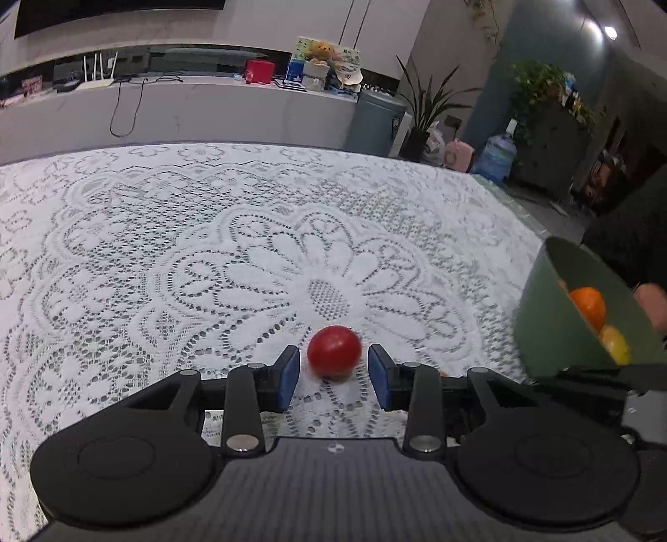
[request] What is the distance between the camera and the surface at (x=101, y=114)?
[reply] 99 cm.
[request] Estimate how far from the lens the surface at (x=97, y=389) is.
[reply] 12 cm.
[request] farther from camera: the surface at (x=533, y=176) than the surface at (x=81, y=378)? Write 1 for yes and 0 for no.
[reply] 1
[request] Find the distance between the surface at (x=81, y=378) and the surface at (x=533, y=176).
[reply] 321 cm.
